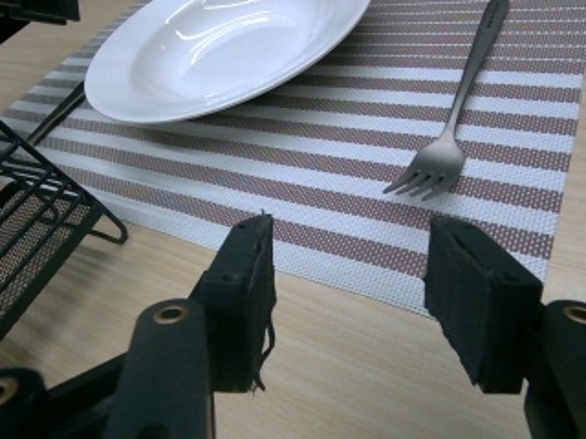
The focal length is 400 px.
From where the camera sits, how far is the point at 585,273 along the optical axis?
138mm

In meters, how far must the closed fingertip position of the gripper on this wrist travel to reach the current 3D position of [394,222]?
0.07

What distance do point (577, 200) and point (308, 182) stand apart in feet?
0.40

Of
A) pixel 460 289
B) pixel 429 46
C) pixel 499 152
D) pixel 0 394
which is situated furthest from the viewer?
pixel 429 46

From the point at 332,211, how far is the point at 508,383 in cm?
12.6

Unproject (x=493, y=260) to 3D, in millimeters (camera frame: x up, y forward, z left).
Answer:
(-8, 75, -39)

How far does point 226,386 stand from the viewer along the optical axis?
0.08 m

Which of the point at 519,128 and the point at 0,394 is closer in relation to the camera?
the point at 0,394

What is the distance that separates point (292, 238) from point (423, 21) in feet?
0.61

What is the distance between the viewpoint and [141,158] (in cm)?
26.9

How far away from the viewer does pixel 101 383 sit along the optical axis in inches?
2.57

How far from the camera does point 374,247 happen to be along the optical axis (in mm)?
172

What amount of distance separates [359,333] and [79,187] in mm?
147

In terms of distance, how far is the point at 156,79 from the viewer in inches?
11.80

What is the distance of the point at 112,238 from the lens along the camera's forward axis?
22.0cm

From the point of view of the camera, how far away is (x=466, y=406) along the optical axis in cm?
12.7

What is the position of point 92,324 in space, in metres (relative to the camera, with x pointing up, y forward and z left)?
(-0.051, 0.197, 0.097)

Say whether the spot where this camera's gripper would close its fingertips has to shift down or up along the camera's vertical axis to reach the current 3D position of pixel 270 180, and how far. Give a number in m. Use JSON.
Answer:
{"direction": "up", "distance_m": 0.028}

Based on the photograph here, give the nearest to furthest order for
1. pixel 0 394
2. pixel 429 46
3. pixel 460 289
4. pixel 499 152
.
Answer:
pixel 0 394 → pixel 460 289 → pixel 499 152 → pixel 429 46

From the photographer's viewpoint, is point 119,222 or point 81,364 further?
point 119,222

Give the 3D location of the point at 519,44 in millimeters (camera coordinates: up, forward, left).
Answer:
(102, 222, -131)

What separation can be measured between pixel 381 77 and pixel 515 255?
140 mm

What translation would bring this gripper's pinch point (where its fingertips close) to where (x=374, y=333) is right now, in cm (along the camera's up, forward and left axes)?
(-3.7, 3.9, -1.6)

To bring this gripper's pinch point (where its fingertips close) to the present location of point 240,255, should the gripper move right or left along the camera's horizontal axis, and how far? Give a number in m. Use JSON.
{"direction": "left", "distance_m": 0.026}

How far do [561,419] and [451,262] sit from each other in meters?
0.03

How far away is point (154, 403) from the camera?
0.167 ft

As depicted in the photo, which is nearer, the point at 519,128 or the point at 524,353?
the point at 524,353
